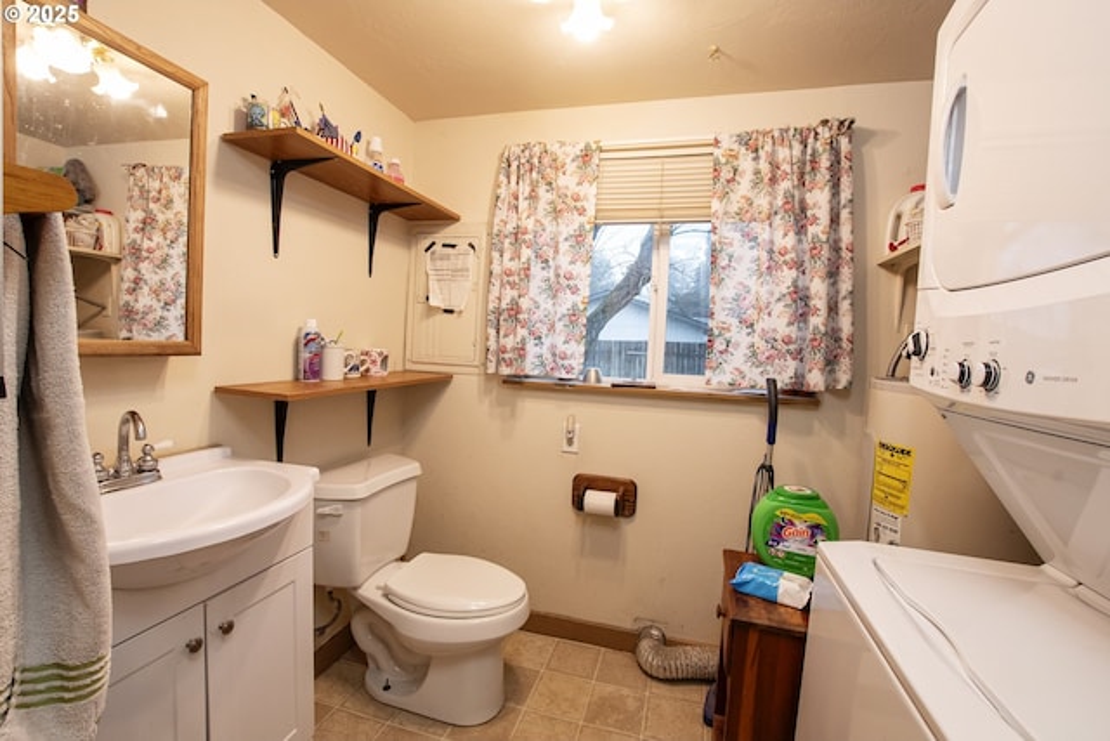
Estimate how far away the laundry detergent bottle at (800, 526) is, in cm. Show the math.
Endpoints: (794, 485), (794, 574)
Real span ≈ 26.4 cm
Apparent span = 574 - 485 = 89 px
Focal length ≈ 480 px
Depth = focal length × real span / apparent span = 480 × 26.4 / 89 = 142.4 cm
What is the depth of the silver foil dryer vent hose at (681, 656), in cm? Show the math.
Endpoints: (635, 645), (716, 675)
Real span ≈ 34.4 cm
Apparent span = √((716 - 635)² + (675 - 645)²) = 86 px
Depth = focal length × real span / apparent span = 480 × 34.4 / 86 = 192.0 cm
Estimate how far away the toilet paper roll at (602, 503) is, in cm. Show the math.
Endpoints: (582, 503), (616, 503)
Real span ≈ 14.2 cm
Apparent span = 616 - 582 = 34 px
Depth = focal length × real span / apparent span = 480 × 14.2 / 34 = 200.5 cm
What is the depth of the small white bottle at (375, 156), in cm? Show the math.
Endpoints: (374, 136), (379, 171)
Real span ≈ 13.2 cm
Apparent span = √((379 - 374)² + (171 - 136)²) = 35 px
Depth = focal length × real span / apparent span = 480 × 13.2 / 35 = 181.0 cm
